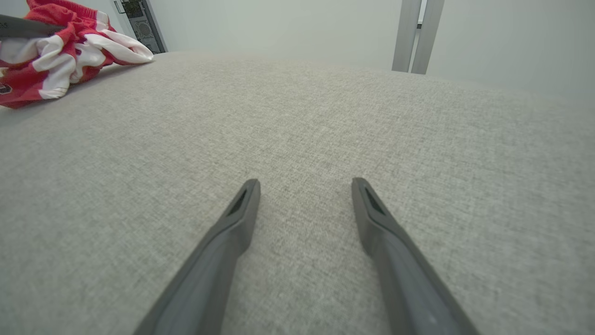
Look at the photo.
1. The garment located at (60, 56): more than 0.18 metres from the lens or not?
Yep.
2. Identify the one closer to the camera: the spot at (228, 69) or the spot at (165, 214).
spot at (165, 214)
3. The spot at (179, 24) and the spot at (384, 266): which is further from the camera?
spot at (179, 24)
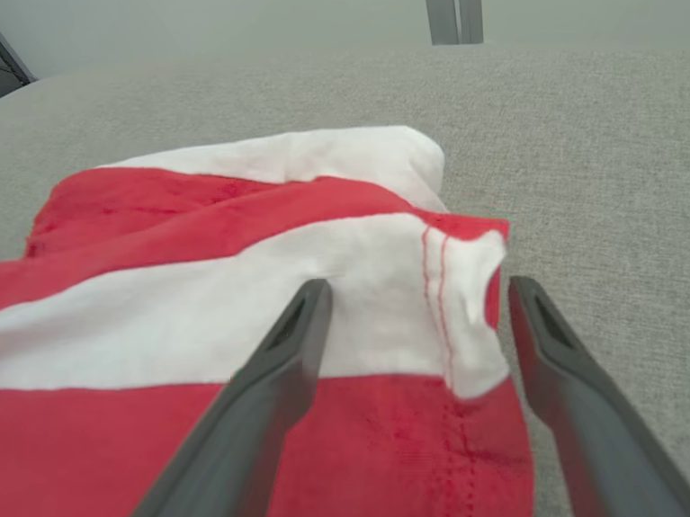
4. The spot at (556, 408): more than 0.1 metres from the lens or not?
Nope.
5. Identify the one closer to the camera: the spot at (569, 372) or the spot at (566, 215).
spot at (569, 372)
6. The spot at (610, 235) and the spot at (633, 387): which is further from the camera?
spot at (610, 235)
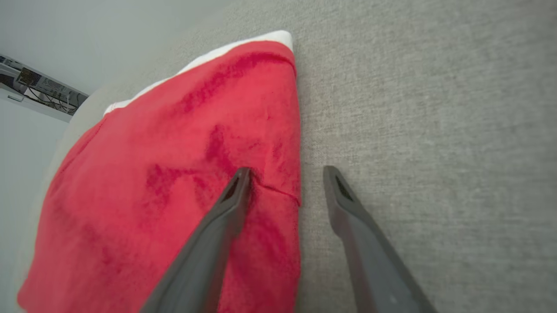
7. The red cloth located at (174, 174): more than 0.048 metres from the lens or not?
Yep.
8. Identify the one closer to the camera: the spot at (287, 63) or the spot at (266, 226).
spot at (266, 226)
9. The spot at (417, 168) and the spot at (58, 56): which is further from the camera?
spot at (58, 56)
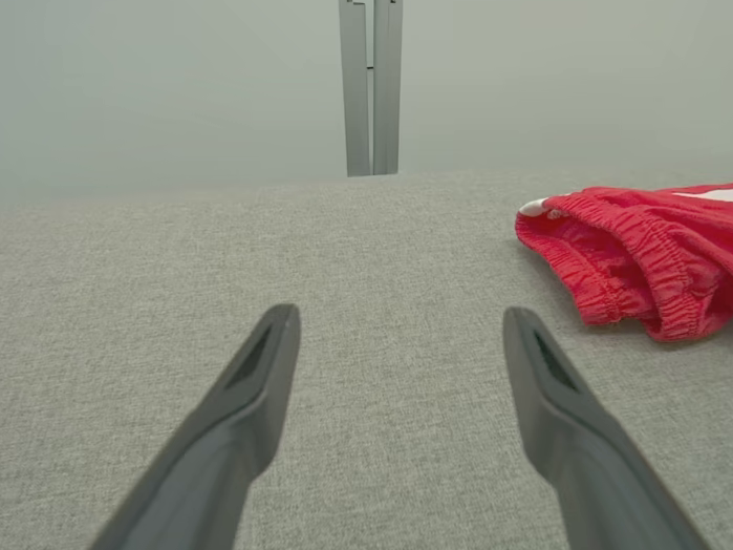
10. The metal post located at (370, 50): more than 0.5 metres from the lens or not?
Yep.
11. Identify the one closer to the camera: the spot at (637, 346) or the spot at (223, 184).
spot at (637, 346)
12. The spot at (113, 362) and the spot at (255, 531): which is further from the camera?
spot at (113, 362)
